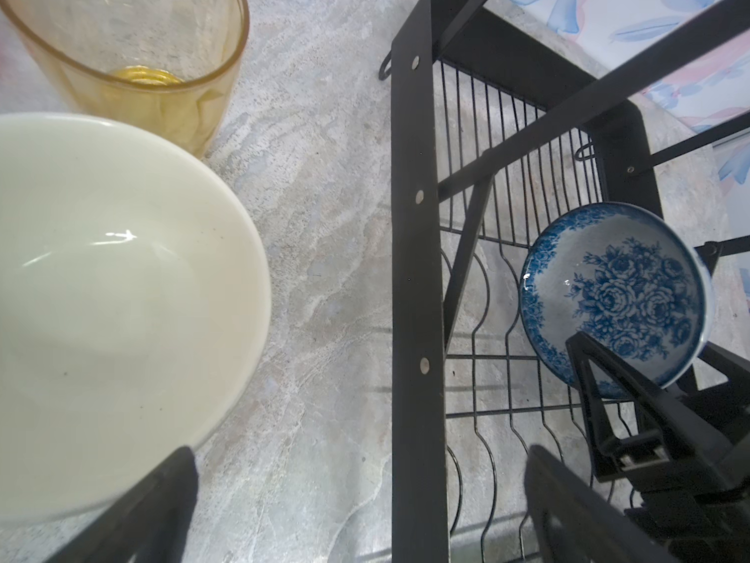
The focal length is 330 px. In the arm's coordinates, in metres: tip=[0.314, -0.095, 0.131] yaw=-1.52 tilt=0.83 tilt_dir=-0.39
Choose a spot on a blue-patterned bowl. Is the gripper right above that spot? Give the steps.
Blue-patterned bowl: pixel (615, 286)
Going straight down, the gripper lands at: (271, 415)
Error right in the picture ≈ 0.217 m
Error up in the picture ≈ 0.077 m
Picture right, in the arm's axes = (cos(yaw), sin(yaw)) = (cos(-1.52), sin(-1.52)) = (0.051, -0.999)
Picture up, in the arm's axes = (-sin(yaw), cos(yaw)) = (0.999, 0.051)
Move = error right × picture right + error up × picture up = 0.217 × (0.051, -0.999) + 0.077 × (0.999, 0.051) = (0.088, -0.213) m
Goal = tip + move = (0.314, -0.095) + (0.088, -0.213) = (0.402, -0.308) m
Distance to move = √(0.088² + (-0.213)²) = 0.230 m
Lined up (within 0.02 m)? 0.230 ≥ 0.02, so no
